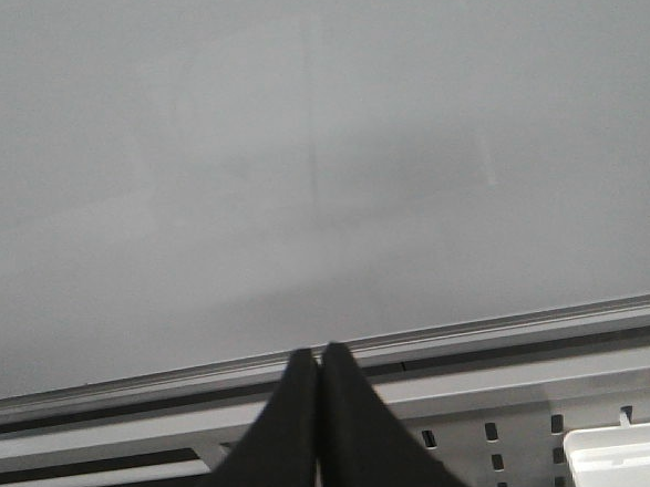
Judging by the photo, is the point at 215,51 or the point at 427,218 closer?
the point at 215,51

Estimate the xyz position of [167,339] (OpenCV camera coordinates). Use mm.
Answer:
(-92, 56, 318)

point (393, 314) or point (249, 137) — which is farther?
point (393, 314)

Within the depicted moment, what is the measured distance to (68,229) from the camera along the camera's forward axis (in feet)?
0.88

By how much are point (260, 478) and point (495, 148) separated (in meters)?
0.20

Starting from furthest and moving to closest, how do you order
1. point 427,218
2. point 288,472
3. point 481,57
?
point 427,218, point 481,57, point 288,472

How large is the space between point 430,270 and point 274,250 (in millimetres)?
82

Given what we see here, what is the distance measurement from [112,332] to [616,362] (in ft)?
0.93

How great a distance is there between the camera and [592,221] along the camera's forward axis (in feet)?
0.86

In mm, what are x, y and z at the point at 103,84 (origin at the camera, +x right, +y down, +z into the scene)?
(-90, -65, 221)

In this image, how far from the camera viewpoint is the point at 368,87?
8.69 inches

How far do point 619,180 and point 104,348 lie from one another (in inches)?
11.40

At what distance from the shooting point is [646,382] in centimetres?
30.2

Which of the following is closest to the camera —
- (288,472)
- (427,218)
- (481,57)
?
(288,472)

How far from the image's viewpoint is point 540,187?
0.25 m

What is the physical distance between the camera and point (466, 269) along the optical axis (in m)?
0.28

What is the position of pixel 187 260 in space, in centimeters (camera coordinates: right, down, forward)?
(-7.1, 0.9, 27.9)

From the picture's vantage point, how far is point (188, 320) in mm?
307

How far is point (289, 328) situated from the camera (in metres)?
0.31

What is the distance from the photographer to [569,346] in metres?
0.31

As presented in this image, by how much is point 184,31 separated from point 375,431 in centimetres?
18.0

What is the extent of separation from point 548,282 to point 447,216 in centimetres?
7.1
